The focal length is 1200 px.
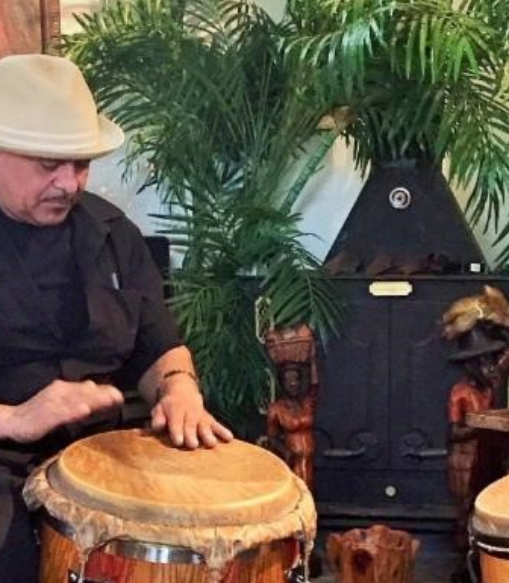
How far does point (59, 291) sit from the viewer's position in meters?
2.35

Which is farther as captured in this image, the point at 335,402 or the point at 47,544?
the point at 335,402

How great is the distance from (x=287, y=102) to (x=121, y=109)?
1.69 ft

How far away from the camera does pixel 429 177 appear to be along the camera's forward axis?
3.46 m

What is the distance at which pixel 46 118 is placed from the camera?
89.2 inches

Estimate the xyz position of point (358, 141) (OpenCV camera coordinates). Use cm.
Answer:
(30, -43, 346)

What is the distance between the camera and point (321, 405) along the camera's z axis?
3.44 meters

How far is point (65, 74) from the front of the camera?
233 centimetres

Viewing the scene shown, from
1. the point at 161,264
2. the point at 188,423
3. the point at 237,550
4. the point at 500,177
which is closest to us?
the point at 237,550

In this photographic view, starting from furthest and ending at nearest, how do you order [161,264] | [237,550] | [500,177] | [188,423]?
[161,264] > [500,177] > [188,423] > [237,550]

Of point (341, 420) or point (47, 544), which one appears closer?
point (47, 544)

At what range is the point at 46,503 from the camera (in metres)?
1.94

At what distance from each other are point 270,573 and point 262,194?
5.68 ft

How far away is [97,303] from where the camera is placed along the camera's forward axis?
235cm

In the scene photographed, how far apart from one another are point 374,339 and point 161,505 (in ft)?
5.27

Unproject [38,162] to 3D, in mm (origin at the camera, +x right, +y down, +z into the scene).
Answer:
(-392, -233, 2280)

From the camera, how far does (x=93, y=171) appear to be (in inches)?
159

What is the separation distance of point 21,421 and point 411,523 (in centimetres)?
161

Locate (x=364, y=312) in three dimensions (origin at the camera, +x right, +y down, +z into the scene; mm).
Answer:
(309, 60, 3369)

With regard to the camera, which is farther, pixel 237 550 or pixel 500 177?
pixel 500 177

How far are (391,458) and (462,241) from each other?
2.15 ft

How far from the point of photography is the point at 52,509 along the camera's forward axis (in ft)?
6.30

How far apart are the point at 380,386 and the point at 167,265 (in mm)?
893
